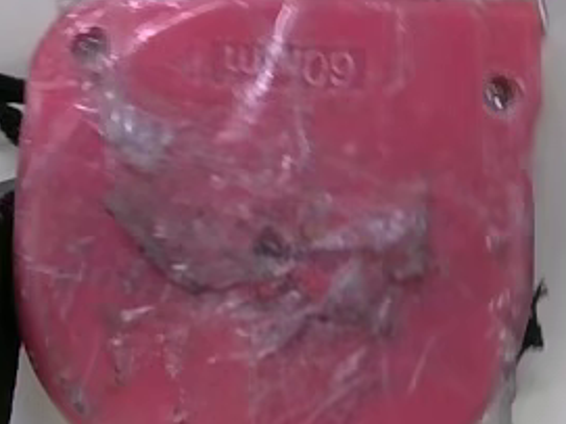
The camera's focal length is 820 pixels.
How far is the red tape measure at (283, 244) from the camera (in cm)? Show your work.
Physical span ≈ 5.3 cm
Edges: (17, 244), (531, 244)
Span in the image = 531 - 17 = 514 px
Distance from the camera = focal length × physical span / span in the image = 820 × 5.3 / 514 = 8.5 cm
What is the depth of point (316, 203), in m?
0.08
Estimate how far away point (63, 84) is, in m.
0.08
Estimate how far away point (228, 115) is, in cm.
8.4
